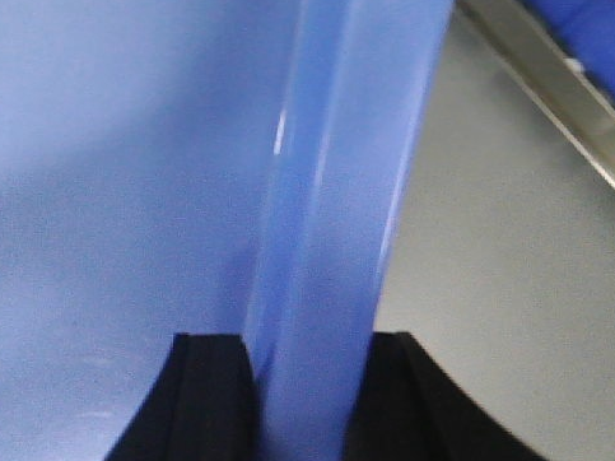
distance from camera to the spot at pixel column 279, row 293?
11.0cm.

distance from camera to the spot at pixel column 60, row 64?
16.7cm.

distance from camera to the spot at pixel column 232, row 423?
8.3cm.

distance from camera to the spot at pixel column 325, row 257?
10.1cm.

